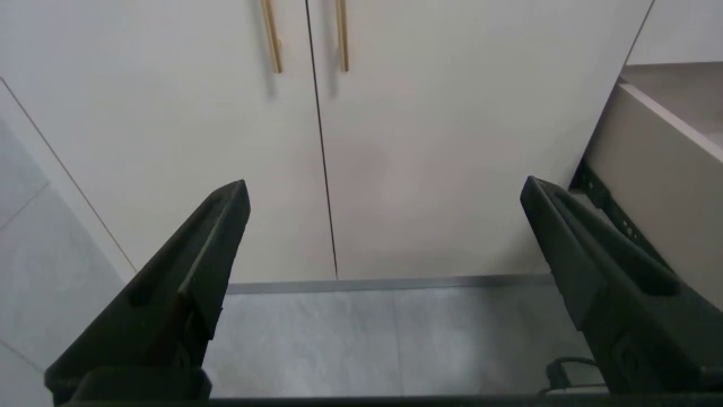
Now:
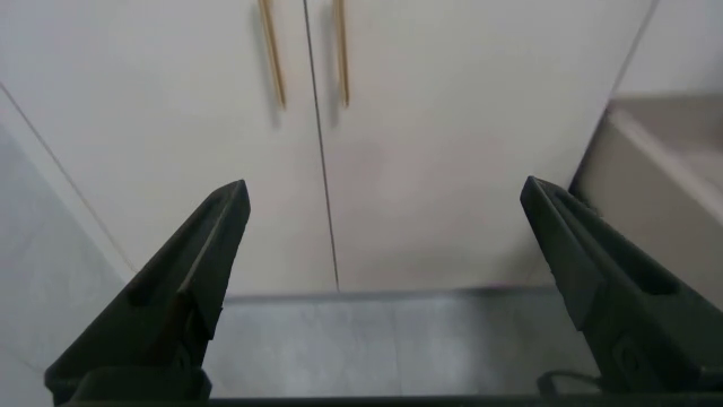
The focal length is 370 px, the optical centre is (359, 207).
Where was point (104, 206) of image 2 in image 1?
[93, 185]
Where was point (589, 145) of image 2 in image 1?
[598, 122]
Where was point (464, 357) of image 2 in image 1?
[468, 349]
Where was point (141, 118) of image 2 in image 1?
[131, 88]
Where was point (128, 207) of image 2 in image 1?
[118, 186]
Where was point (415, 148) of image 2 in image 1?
[417, 123]
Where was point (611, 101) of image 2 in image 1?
[623, 72]
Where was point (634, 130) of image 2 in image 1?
[647, 103]
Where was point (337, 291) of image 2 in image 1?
[336, 279]
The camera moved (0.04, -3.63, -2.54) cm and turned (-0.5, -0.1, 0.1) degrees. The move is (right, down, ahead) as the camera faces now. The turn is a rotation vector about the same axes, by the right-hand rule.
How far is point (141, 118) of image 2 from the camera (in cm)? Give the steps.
Match in image 1: (131, 88)
Lens distortion: small
With the camera's turn undone = (131, 88) rotated by (0.5, 0.1, -0.1) degrees = (131, 85)
Disparity in y = 85 − 118 = -33 px
Pixels from centre = 85 − 207 = -122 px
Depth = (focal length × move down − pixels from centre × move ahead) / disparity = (370 × (-3.63) − (-122) × (-2.54)) / (-33) = (-1343.1 − 309.88) / (-33) = -1652.98 / (-33) = 50.1 cm
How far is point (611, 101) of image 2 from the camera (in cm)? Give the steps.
Match in image 1: (623, 72)
Lens distortion: small
With the camera's turn undone = (623, 72) rotated by (0.5, 0.1, -0.1) degrees = (625, 68)
Disparity in y = 68 − 101 = -33 px
Pixels from centre = 68 − 207 = -139 px
Depth = (focal length × move down − pixels from centre × move ahead) / disparity = (370 × (-3.63) − (-139) × (-2.54)) / (-33) = (-1343.1 − 353.06) / (-33) = -1696.16 / (-33) = 51.4 cm
